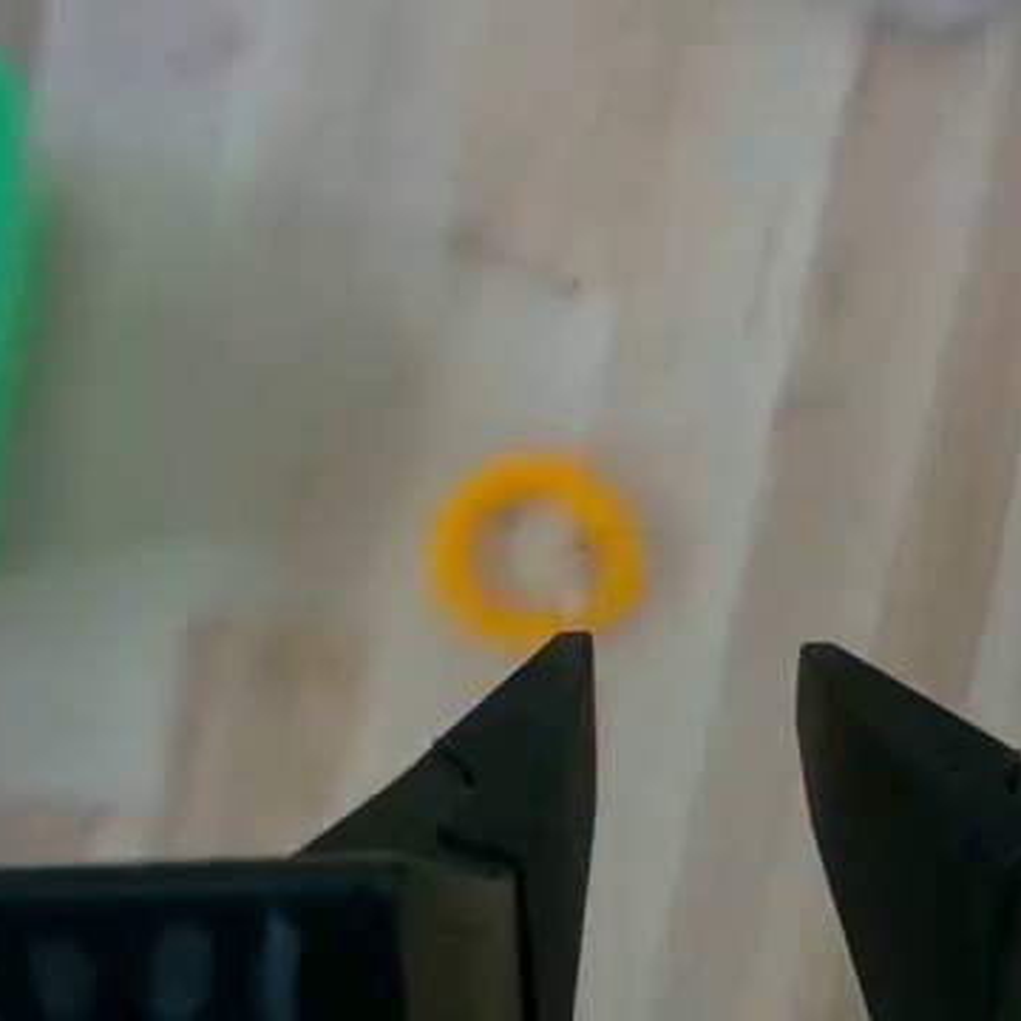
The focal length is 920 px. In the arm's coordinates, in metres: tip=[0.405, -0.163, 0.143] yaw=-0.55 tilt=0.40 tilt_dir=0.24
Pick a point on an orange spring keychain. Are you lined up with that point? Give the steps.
Orange spring keychain: pixel (545, 480)
Spot straight below the gripper: (511, 554)
Error right in the picture ≈ 0.009 m
Error up in the picture ≈ 0.020 m
Picture right, in the arm's axes = (cos(yaw), sin(yaw)) = (cos(-0.55), sin(-0.55)) = (0.853, -0.523)
Picture up, in the arm's axes = (-sin(yaw), cos(yaw)) = (0.523, 0.853)
Move = error right × picture right + error up × picture up = 0.009 × (0.853, -0.523) + 0.020 × (0.523, 0.853) = (0.018, 0.012) m
New position = tip + move = (0.405, -0.163) + (0.018, 0.012) = (0.423, -0.151) m
Length of the move = √(0.018² + 0.012²) = 0.022 m
Lined up (within 0.02 m)? 0.022 ≥ 0.02, so no
